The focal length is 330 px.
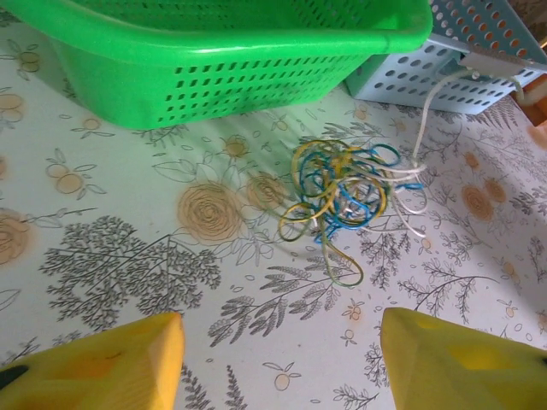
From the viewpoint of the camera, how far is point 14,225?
0.160 metres

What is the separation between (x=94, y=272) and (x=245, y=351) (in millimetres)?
87

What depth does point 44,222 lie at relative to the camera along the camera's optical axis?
0.165 metres

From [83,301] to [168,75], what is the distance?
4.49 inches

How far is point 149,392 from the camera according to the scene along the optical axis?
0.072 meters

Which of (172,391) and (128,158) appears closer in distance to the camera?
(172,391)

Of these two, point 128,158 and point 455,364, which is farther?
point 128,158

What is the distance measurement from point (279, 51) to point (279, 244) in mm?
114

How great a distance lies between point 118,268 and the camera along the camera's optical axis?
170mm

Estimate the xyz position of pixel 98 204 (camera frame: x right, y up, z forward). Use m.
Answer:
(-0.097, 0.001, 0.180)

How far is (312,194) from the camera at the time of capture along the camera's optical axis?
0.786ft

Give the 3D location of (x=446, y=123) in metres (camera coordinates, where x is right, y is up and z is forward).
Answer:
(0.187, 0.090, 0.363)

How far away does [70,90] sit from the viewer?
20.4 cm

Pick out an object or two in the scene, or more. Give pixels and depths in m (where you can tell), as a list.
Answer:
- pale blue slotted basket (479, 51): 0.270 m
- cables (341, 192)
- flower-print table cover (128, 256): 0.174 m

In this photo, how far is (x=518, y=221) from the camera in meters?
0.332

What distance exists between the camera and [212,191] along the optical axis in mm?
211

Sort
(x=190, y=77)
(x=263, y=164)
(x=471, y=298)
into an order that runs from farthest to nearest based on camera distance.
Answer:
1. (x=471, y=298)
2. (x=263, y=164)
3. (x=190, y=77)

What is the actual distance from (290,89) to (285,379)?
18.0 cm
